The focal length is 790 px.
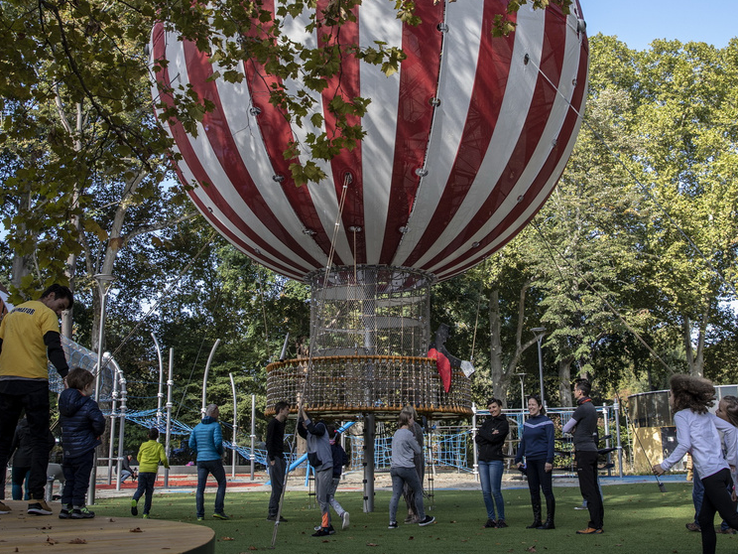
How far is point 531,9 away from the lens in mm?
10410

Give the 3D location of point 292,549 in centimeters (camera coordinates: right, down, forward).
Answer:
(-74, 259, 764)

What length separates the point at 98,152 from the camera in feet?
26.5

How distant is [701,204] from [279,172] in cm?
2695

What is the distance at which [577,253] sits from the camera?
108 feet

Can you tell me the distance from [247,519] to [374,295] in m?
3.57

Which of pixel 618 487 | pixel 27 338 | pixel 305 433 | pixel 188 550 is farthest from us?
pixel 618 487

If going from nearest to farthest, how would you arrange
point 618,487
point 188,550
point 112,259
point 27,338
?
point 188,550 → point 27,338 → point 618,487 → point 112,259

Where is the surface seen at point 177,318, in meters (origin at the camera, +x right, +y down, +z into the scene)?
(-8.92, 1.91, 36.43)

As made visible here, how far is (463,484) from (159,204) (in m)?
14.6

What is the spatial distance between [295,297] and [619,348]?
16.7 m

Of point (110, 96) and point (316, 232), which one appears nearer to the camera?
point (110, 96)

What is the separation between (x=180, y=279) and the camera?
34046mm

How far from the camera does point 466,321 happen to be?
3404 centimetres

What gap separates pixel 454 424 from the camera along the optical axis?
21.1 metres

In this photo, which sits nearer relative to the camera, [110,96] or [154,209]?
[110,96]

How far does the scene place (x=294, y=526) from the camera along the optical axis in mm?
10006

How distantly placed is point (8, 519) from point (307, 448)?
4536 mm

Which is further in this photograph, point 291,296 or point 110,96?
point 291,296

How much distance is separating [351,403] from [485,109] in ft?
13.7

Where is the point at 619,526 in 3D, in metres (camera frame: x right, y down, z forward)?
(2.94, 2.93, 9.69)

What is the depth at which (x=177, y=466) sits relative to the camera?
36.5 meters

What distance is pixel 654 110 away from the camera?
37.7m
